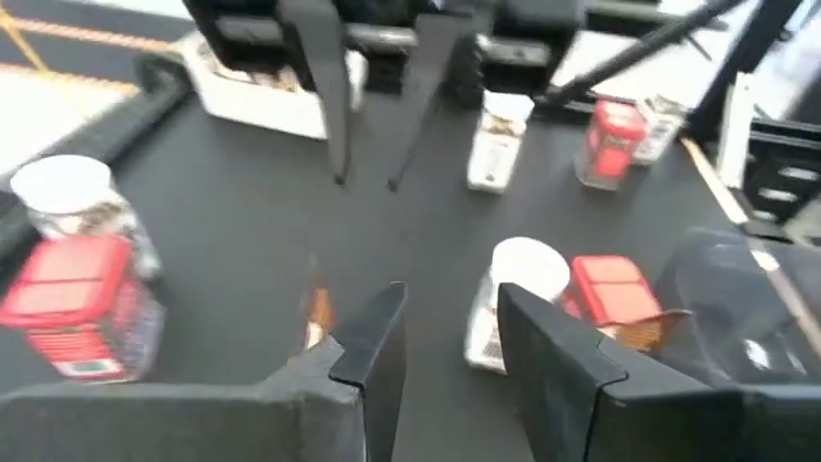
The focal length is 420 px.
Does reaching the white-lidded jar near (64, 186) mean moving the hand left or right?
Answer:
Left.
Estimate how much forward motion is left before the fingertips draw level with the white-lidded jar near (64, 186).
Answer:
About 0.163 m.
